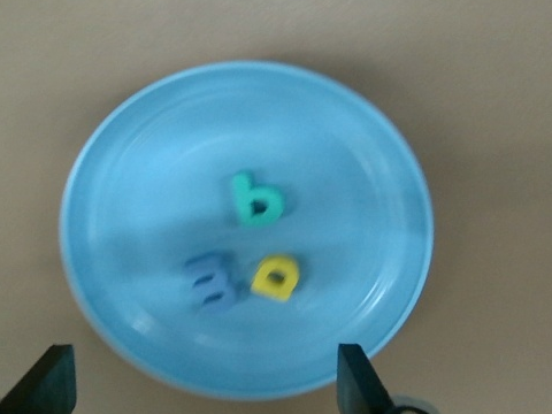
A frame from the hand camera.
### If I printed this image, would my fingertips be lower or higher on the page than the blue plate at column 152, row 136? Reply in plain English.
In the image, the fingertips appear lower than the blue plate at column 152, row 136.

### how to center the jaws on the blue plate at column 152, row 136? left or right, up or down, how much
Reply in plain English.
The lateral and vertical move bringing the gripper in line with the blue plate is 34 mm left and 82 mm up.

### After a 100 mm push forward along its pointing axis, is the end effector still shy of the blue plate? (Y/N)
N

